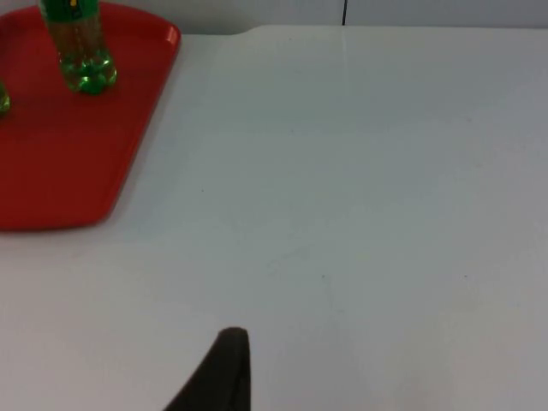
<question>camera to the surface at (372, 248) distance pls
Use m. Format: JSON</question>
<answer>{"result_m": 0.48}</answer>
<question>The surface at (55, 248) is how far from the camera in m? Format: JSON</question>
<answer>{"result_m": 0.48}</answer>
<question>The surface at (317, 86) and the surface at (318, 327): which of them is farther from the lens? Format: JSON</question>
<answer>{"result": "surface at (317, 86)"}</answer>
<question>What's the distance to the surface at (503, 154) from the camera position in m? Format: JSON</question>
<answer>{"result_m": 0.56}</answer>
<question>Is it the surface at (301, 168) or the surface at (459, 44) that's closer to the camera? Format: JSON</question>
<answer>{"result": "surface at (301, 168)"}</answer>
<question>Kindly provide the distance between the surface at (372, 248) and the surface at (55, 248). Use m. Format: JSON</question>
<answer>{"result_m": 0.29}</answer>
